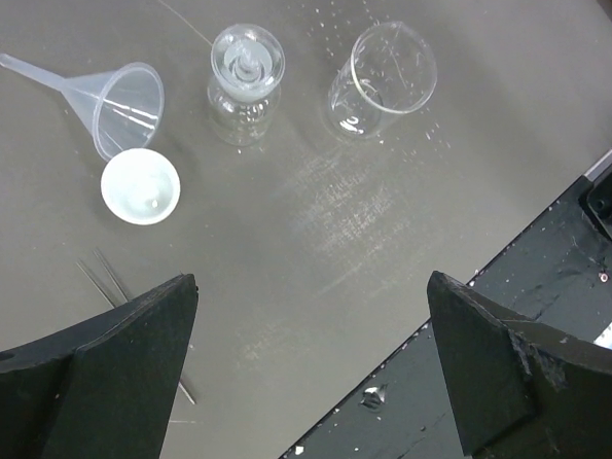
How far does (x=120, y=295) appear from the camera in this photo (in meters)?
0.270

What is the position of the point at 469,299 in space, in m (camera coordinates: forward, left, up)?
(0.111, -0.045, -0.020)

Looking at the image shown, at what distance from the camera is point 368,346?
1.001ft

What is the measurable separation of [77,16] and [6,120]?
86 millimetres

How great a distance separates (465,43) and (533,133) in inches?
3.88

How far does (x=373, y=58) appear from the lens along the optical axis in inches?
12.61

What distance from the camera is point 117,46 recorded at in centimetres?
28.0

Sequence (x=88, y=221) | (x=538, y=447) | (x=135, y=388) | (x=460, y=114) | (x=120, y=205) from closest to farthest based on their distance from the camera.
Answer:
(x=538, y=447) → (x=135, y=388) → (x=120, y=205) → (x=88, y=221) → (x=460, y=114)

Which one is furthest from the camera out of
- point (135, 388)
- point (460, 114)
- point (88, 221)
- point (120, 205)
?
point (460, 114)

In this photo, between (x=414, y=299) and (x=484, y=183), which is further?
(x=484, y=183)

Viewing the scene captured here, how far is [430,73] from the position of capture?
0.332 metres

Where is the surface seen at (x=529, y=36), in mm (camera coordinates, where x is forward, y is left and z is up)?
(357, -200, 173)

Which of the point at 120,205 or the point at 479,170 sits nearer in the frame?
the point at 120,205

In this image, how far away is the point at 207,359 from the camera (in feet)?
0.917

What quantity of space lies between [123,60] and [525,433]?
0.309m

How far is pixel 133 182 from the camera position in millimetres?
248

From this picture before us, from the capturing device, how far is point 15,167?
0.858 feet

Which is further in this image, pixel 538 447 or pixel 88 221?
pixel 88 221

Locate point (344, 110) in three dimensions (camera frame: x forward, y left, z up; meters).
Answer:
(0.310, -0.029, 0.092)

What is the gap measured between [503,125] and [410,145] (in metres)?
0.091

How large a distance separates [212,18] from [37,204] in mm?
180

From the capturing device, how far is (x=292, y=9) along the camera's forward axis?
1.018 ft

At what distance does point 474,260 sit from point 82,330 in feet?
1.001
